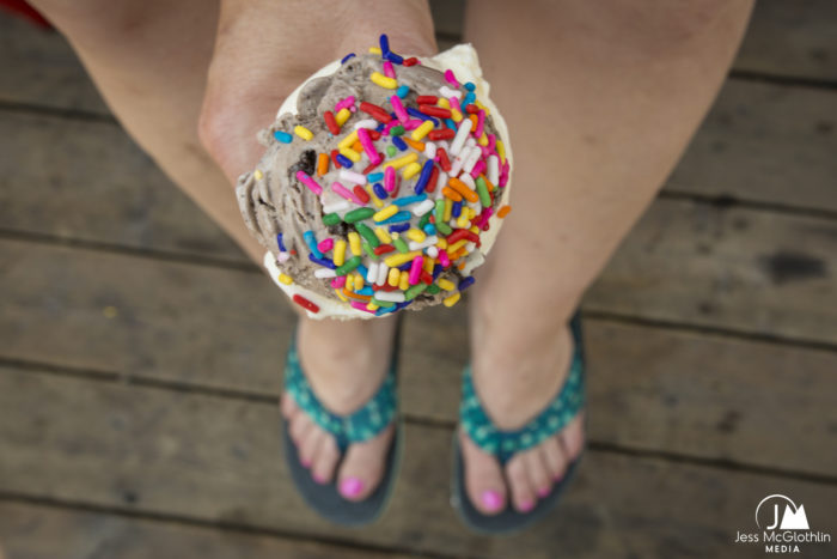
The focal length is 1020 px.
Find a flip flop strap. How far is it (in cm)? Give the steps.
Location: (529, 430)
Edge pixels: (466, 432), (584, 396)
Apparent span = √((584 − 466)² + (432 − 396)²) = 123 px
True span ≈ 9.1 cm
Depth = focal length × true span / apparent span = 1020 × 9.1 / 123 = 75.5 cm
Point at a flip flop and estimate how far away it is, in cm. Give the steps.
Location: (515, 444)
Edge pixels: (470, 526), (580, 322)
Apparent span = √((580 − 470)² + (526 − 322)²) = 232 px
True span ≈ 17.3 cm
Depth = focal length × true span / apparent span = 1020 × 17.3 / 232 = 76.1 cm
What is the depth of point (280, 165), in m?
0.49
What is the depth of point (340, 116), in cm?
48.1
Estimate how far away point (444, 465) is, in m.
0.80
